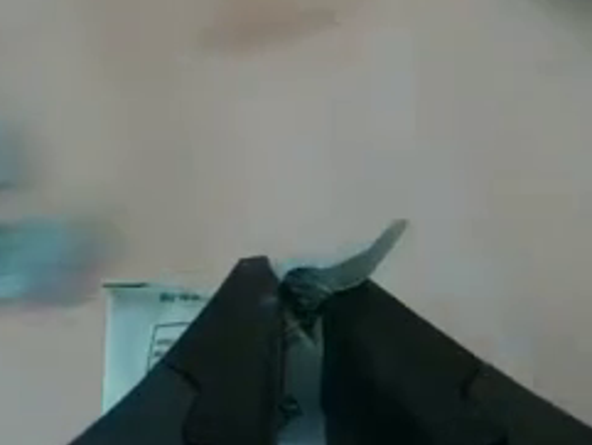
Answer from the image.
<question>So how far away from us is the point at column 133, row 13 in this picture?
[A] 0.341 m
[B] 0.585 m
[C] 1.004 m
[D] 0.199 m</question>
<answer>[D]</answer>
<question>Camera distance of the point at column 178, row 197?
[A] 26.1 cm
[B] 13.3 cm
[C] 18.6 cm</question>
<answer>[C]</answer>
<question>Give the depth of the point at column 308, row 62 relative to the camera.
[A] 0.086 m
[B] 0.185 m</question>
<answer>[B]</answer>
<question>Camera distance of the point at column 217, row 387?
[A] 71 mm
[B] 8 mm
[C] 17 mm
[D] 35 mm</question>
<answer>[A]</answer>
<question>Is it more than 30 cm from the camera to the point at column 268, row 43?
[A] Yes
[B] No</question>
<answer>[B]</answer>
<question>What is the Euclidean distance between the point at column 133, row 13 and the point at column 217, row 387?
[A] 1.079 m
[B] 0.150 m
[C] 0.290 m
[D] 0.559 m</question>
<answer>[B]</answer>
